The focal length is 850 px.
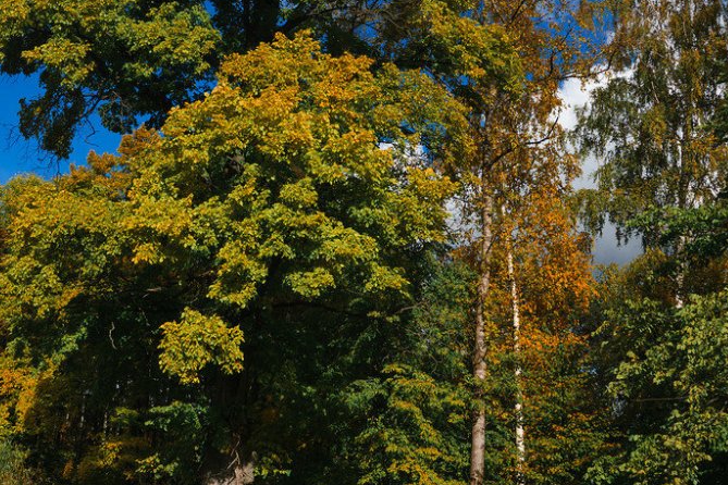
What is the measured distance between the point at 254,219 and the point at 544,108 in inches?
393

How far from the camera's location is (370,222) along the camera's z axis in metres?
12.8

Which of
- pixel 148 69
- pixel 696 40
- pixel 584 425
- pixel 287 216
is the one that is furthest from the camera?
pixel 696 40

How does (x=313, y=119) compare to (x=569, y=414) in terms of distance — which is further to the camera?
(x=569, y=414)

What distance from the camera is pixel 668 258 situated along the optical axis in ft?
53.7

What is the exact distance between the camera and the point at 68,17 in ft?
45.9

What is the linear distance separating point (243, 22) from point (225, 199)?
5.40 m

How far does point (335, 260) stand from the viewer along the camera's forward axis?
12.3 m

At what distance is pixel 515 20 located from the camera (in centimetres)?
1885

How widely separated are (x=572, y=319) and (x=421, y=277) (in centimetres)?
1059

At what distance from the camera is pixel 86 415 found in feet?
83.7

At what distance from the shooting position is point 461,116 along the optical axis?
1536 cm

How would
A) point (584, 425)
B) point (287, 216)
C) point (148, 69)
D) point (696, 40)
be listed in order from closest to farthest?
1. point (287, 216)
2. point (148, 69)
3. point (584, 425)
4. point (696, 40)

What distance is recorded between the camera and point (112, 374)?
15.8 m

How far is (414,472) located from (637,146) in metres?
12.5

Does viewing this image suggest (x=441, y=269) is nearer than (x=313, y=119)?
No

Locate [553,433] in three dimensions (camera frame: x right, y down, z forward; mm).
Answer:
(3827, 3838, 17874)

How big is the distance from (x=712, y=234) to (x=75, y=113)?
463 inches

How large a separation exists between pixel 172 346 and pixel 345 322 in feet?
15.8

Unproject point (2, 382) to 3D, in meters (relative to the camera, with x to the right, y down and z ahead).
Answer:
(-11.12, 4.27, 26.24)

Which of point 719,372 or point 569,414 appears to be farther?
point 569,414

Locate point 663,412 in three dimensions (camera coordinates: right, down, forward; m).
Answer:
(5.69, 3.21, 16.83)

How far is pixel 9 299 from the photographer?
15.3 m
